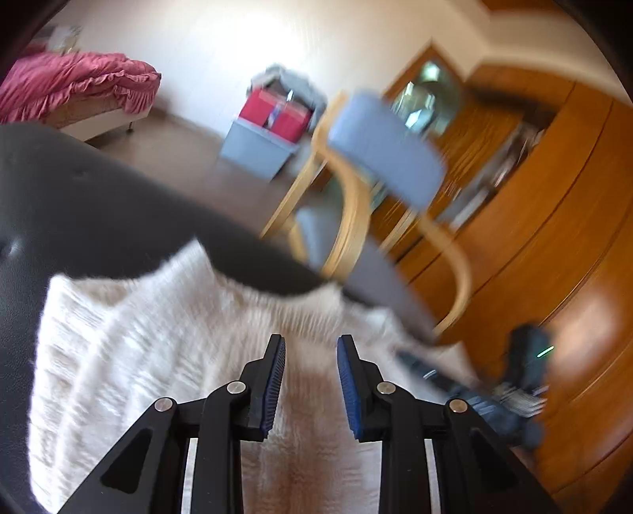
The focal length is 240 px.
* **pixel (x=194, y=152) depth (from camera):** 152.5 cm
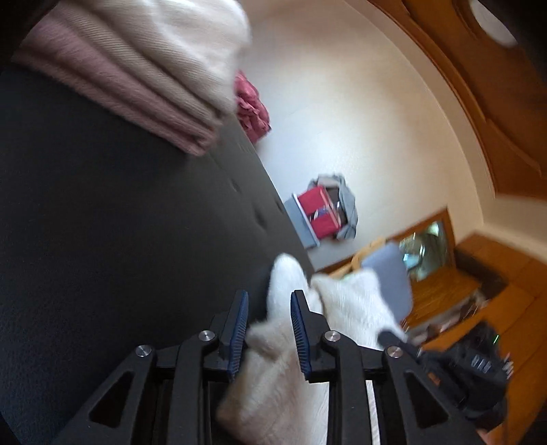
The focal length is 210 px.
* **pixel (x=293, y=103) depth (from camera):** 226.6 cm
